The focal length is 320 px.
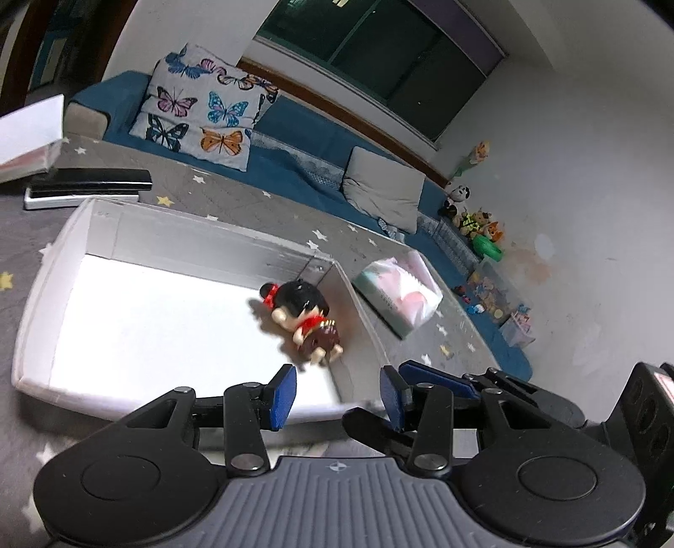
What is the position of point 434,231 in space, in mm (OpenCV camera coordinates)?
(760, -520, 2405)

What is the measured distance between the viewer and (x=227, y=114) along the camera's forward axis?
124.5 centimetres

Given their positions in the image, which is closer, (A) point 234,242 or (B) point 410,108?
(A) point 234,242

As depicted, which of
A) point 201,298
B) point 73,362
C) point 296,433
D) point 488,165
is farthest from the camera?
point 488,165

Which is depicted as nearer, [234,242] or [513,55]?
[234,242]

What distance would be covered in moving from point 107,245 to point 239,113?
136.6 centimetres

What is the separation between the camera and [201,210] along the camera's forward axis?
1.325 ft

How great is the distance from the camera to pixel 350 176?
6.311 ft

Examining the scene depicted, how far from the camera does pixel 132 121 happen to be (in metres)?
1.022

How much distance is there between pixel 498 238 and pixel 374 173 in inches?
42.72

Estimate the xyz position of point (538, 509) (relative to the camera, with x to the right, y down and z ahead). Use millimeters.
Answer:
(37, 39, 39)

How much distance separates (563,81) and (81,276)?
3212mm

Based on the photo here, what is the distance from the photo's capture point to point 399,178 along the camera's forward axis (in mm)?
2006

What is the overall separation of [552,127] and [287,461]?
9.306ft

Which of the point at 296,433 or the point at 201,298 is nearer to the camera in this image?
the point at 296,433

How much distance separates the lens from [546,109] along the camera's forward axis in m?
1.851

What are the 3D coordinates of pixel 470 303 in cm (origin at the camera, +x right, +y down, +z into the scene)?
(79.7, 4.2, 179.0)

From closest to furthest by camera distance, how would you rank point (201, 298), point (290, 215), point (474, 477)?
point (474, 477)
point (201, 298)
point (290, 215)

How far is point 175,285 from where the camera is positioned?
0.285 m

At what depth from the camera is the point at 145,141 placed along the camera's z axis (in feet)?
3.387

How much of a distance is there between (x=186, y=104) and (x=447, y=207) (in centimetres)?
203.7

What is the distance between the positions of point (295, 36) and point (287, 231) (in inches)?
91.39

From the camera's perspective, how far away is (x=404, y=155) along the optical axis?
2.371 m
